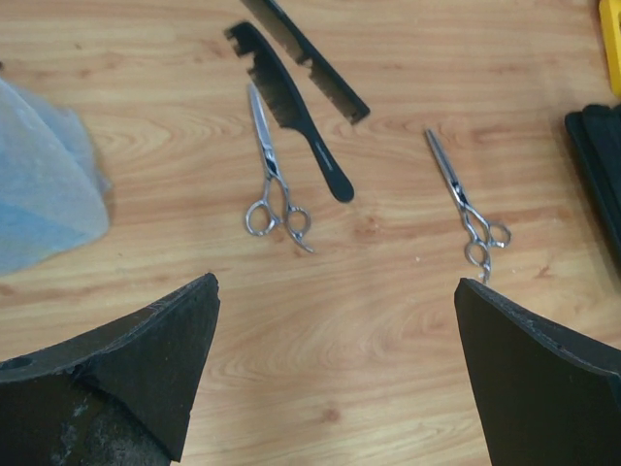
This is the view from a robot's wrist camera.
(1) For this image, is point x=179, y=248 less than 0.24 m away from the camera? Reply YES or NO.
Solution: NO.
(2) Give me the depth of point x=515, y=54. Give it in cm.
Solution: Around 47.9 cm.
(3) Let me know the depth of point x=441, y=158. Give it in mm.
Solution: Around 423 mm.
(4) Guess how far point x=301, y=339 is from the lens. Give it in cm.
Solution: Around 36.1 cm.
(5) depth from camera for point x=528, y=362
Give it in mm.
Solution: Around 90 mm.
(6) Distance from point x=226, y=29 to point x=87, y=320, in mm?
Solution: Around 290 mm.
